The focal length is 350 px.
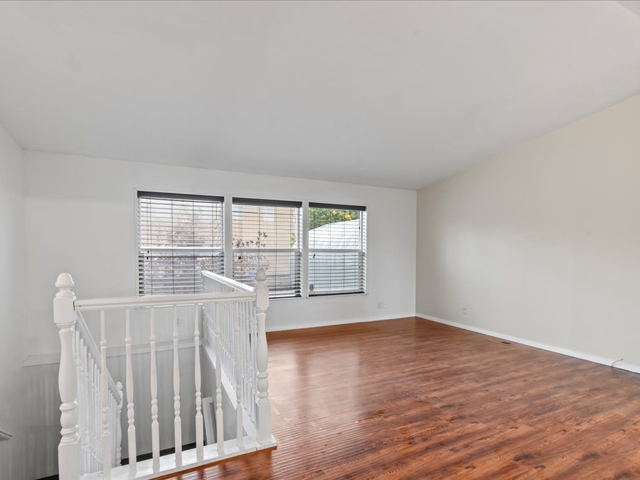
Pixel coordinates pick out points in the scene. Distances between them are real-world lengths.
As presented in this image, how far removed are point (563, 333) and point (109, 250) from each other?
18.0 ft

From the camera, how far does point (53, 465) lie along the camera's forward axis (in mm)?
3771

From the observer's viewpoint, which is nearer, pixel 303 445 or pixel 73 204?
pixel 303 445

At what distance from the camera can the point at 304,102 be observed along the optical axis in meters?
3.27

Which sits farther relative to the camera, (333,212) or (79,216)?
(333,212)

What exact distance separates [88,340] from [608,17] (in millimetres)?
4696

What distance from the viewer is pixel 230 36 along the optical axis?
2372 mm

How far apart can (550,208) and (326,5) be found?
3649 mm

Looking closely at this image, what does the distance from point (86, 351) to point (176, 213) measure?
215 centimetres

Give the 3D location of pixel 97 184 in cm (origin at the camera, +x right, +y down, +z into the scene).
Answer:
(-259, -65, 408)

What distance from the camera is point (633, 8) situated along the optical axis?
2421mm

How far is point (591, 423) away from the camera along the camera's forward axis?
2443mm

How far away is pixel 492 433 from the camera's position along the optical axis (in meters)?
2.33

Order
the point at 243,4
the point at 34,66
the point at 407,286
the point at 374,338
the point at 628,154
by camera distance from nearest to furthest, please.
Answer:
the point at 243,4
the point at 34,66
the point at 628,154
the point at 374,338
the point at 407,286

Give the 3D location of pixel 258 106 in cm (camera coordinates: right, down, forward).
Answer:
(-57, -126, 327)

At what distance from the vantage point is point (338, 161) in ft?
15.5

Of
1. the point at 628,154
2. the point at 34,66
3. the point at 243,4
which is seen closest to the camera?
the point at 243,4

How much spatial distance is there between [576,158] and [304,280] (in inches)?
151

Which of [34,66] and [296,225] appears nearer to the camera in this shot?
[34,66]

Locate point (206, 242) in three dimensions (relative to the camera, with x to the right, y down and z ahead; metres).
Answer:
(-1.52, 0.03, 4.67)

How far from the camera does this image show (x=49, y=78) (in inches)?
104

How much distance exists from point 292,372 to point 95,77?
3.07 meters

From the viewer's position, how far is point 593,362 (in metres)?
3.75
